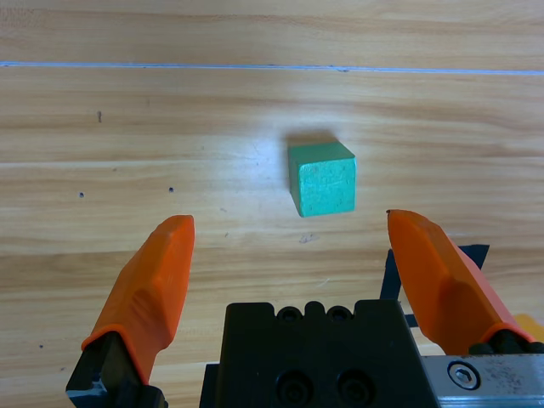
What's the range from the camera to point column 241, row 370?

Roughly 6.6 centimetres from the viewpoint.

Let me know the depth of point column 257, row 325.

Approximately 7.6 centimetres.

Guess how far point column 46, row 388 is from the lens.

Estimated at 33.5 centimetres.

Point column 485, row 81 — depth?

Its depth is about 24.9 centimetres.

